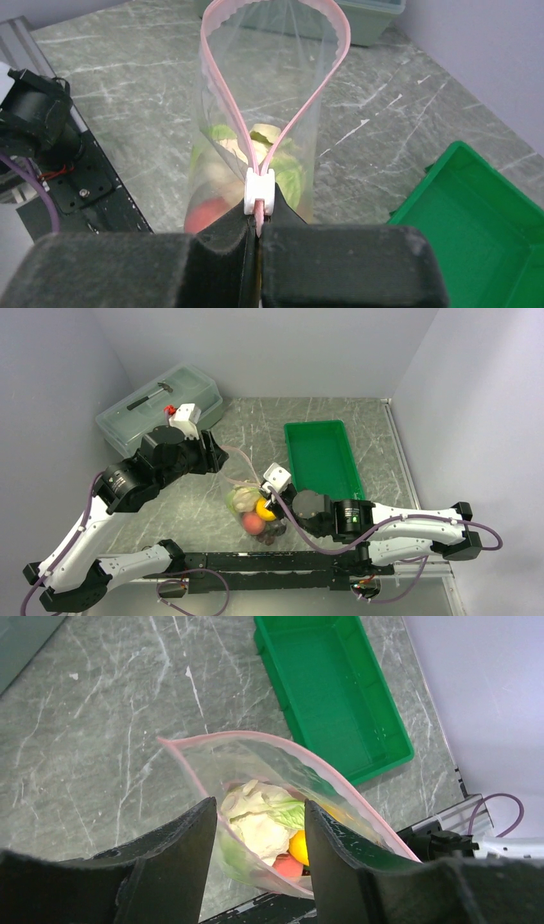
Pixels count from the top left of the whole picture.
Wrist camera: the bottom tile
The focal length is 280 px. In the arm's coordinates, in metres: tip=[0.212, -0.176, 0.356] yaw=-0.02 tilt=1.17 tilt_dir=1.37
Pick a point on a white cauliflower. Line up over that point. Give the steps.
White cauliflower: at (256, 824)
Spot straight below the gripper: (187, 827)
Gap right in the picture ≈ 0.056 m
Gap up in the picture ≈ -0.002 m
Picture right, in the arm's axes = (cos(yaw), sin(yaw)) = (cos(-0.02), sin(-0.02)) = (1.000, -0.020)
Picture up, in the arm's axes = (-sin(yaw), cos(yaw)) = (0.020, 1.000)
Move = gap right × picture right + gap up × picture up = 0.056 × (1.000, -0.020) + (-0.002) × (0.020, 1.000) = (0.056, -0.003) m
New position = tip + move = (0.212, -0.176) + (0.056, -0.003) = (0.268, -0.179) m
Distance to move = √(0.056² + (-0.003)²) = 0.056 m
Already lined up (within 0.02 m)? 0.056 ≥ 0.02, so no
